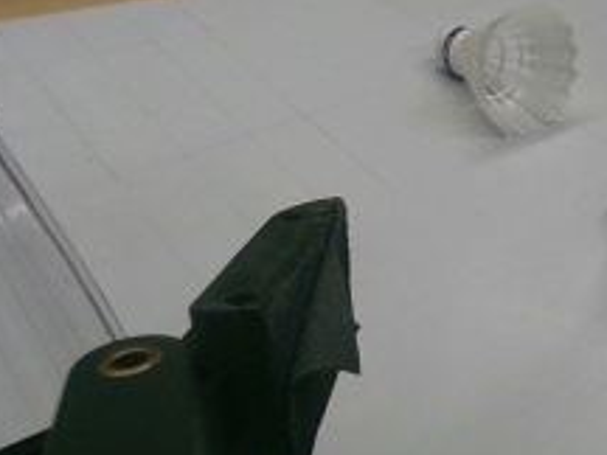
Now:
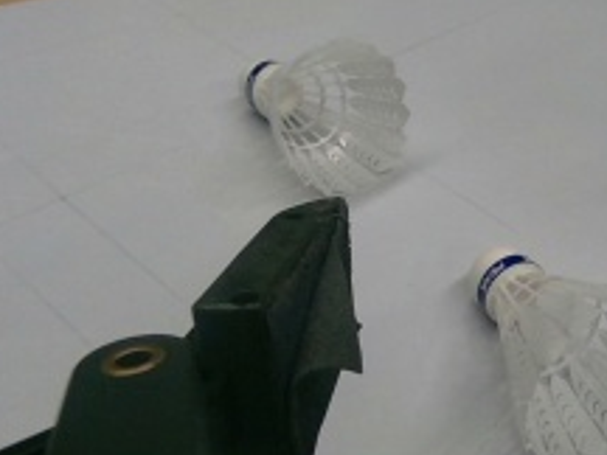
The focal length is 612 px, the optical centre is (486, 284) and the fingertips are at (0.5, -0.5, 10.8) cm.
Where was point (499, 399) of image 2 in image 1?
out of view
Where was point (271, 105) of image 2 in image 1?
[464, 61]
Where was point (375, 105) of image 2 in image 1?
[547, 67]
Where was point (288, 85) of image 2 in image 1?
[479, 46]
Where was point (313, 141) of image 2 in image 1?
[492, 94]
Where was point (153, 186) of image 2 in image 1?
[369, 115]
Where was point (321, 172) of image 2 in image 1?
[501, 117]
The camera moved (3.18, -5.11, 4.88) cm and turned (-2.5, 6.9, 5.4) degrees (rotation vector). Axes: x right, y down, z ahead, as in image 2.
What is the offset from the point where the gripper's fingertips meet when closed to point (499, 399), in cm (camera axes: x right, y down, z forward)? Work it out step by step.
Match in image 1: out of view, so can't triangulate
Estimated depth ≈ 21.0 cm
Right of the camera = (x − centre x) × depth ÷ focal length = (499 − 486) × 21.0 ÷ 612 = 0.4 cm
Down from the camera = (y − centre y) × depth ÷ focal length = (399 − 284) × 21.0 ÷ 612 = 3.9 cm
Offset = (right, down, depth) − fingertips = (0.4, 3.9, 21.0) − (0.5, -0.5, 10.8) = (-0.1, 4.4, 10.2) cm
Between the fingers? no
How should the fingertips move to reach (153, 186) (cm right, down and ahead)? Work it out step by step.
Match in image 1: (369, 115)
Lens distortion: small
With the camera's turn undone = (369, 115) rotated by (2.5, -6.9, -5.4) degrees = (271, 96)
Shift in x = 271 − 153 = 118 px
Pixels from centre = 271 − 486 = -215 px
Depth = (focal length × move right − pixels from centre × move ahead) ÷ shift = (612 × 3.18 − (-215) × 4.88) ÷ 118 = (1946.16 − (-1049.2)) ÷ 118 = 2995.36 ÷ 118 = 25.4 cm
Right of the camera ≈ -14.0 cm
Down from the camera ≈ -4.1 cm
Offset = (right, down, depth) − fingertips = (-14.0, -4.1, 25.4) − (0.5, -0.5, 10.8) = (-14.5, -3.6, 14.6) cm
Between the fingers? no
